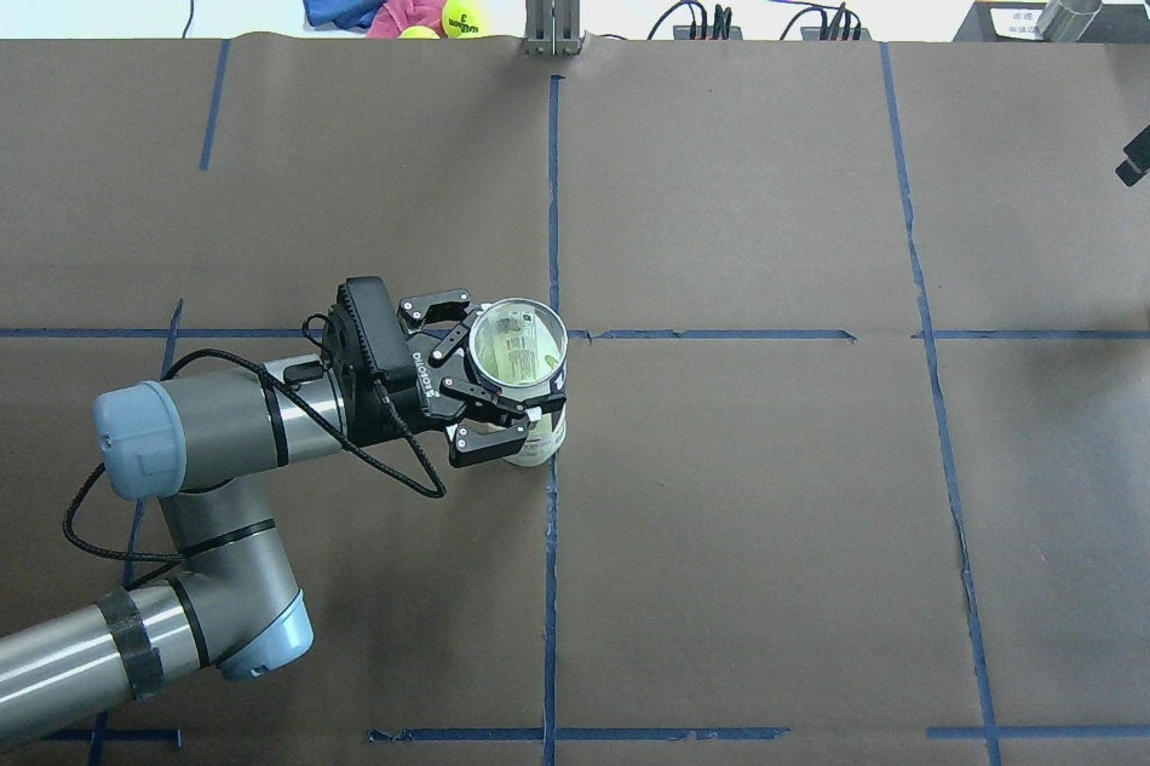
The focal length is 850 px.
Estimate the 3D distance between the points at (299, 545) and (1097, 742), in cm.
75.6
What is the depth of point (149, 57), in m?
1.027
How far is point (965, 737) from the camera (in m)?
0.757
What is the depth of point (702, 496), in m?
0.835
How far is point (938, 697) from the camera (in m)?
0.768
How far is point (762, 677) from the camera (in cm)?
77.8
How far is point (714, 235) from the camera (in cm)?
94.0
